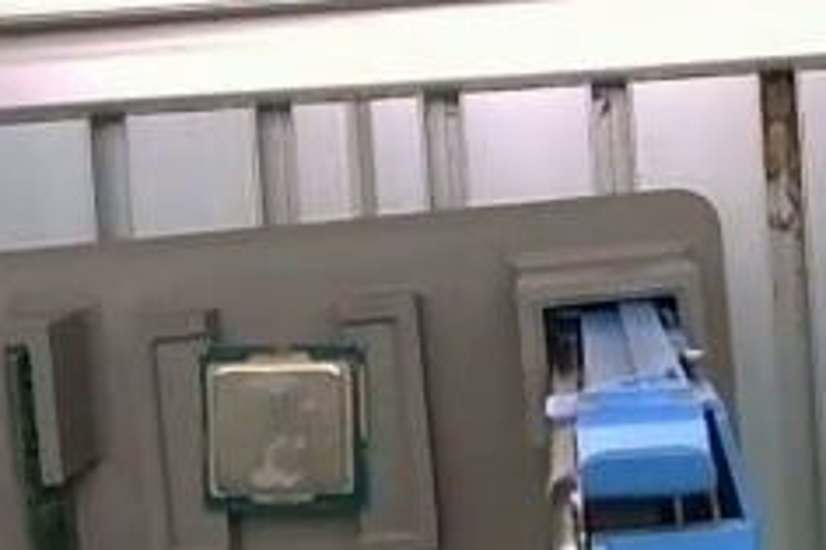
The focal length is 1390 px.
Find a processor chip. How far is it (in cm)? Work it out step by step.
Position in the image: (285, 436)
Edge pixels: (204, 429), (362, 429)
Size in pixels = 362 - 204 = 158 px
True size ≈ 3.5 cm
Distance = focal length × true size / size in pixels = 1390 × 3.5 / 158 = 30.8 cm
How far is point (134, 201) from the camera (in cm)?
32.8
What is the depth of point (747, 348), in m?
0.330
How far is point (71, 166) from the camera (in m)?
0.328
